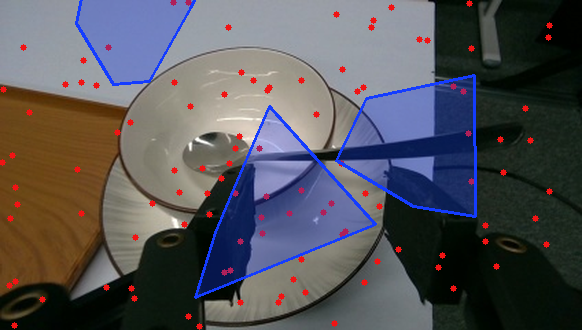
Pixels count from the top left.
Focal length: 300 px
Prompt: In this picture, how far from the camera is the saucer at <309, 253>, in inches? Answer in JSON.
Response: {"value_in": 6.9}

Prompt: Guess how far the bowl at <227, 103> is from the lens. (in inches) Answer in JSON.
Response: {"value_in": 7.9}

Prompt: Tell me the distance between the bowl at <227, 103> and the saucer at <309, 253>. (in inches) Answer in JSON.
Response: {"value_in": 4.4}

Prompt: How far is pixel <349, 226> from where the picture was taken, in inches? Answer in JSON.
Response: {"value_in": 7.2}

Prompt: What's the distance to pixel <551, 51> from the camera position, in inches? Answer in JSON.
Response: {"value_in": 52.7}

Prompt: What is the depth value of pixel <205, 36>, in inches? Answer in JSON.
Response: {"value_in": 13.1}

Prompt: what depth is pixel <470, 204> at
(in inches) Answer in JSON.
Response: {"value_in": 37.6}

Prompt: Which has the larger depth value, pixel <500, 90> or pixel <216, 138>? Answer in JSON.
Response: {"value": "pixel <500, 90>"}

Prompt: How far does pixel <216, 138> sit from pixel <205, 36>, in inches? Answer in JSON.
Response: {"value_in": 7.8}

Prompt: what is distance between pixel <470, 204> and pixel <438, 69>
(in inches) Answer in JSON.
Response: {"value_in": 26.3}

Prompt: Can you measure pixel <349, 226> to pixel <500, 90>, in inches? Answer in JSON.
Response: {"value_in": 54.4}

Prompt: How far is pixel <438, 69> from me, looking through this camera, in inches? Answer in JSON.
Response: {"value_in": 52.1}

